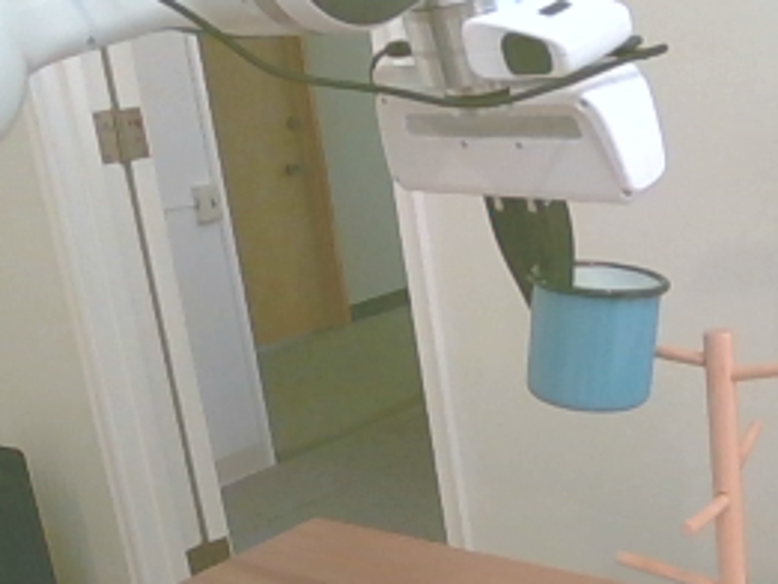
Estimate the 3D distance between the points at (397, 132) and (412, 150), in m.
0.015
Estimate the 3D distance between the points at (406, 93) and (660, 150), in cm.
17.0
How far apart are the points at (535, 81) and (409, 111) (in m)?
0.122
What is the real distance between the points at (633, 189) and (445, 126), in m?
0.139
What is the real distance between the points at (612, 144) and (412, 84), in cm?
15.1
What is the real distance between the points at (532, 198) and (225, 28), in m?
0.202
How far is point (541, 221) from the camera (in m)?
0.726
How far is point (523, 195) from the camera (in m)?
0.724
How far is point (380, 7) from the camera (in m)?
0.583
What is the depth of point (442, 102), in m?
0.717
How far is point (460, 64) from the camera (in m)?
0.658
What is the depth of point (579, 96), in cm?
63.6
